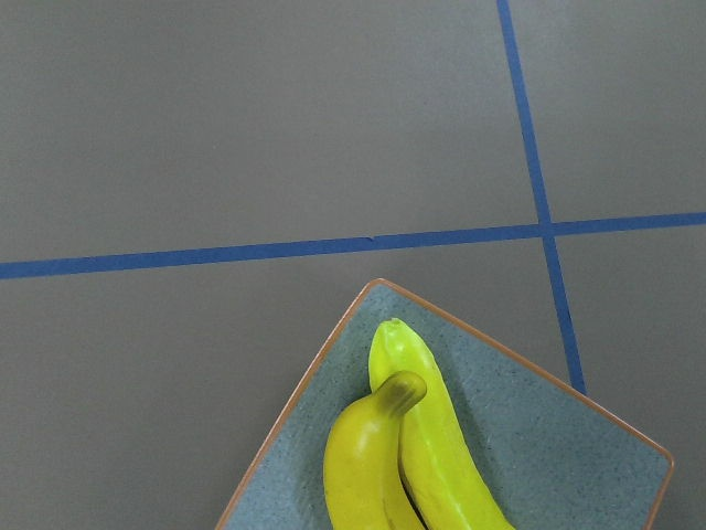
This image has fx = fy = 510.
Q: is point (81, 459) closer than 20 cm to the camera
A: nope
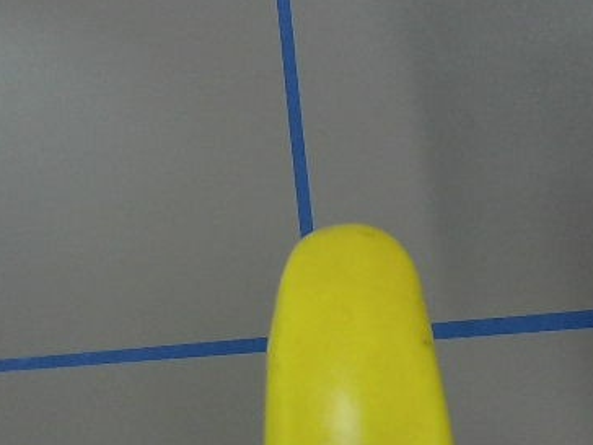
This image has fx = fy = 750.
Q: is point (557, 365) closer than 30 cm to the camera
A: nope
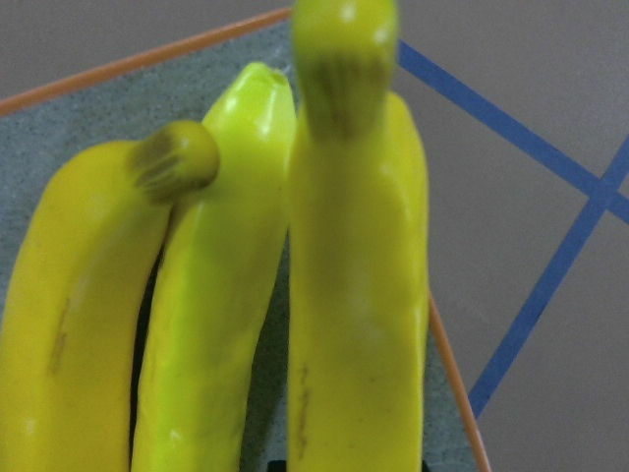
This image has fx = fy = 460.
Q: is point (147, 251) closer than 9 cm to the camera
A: nope
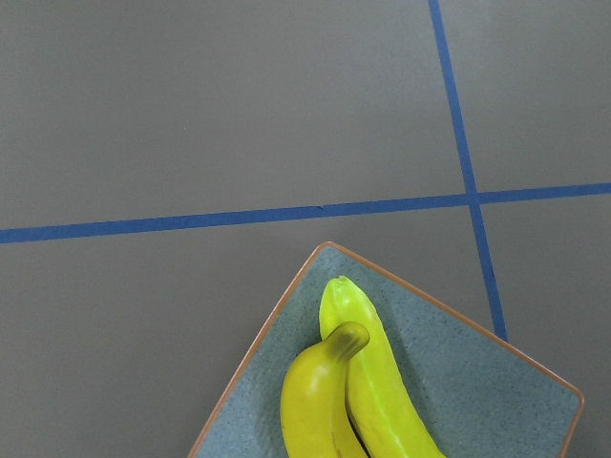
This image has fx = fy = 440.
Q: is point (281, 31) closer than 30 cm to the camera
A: nope
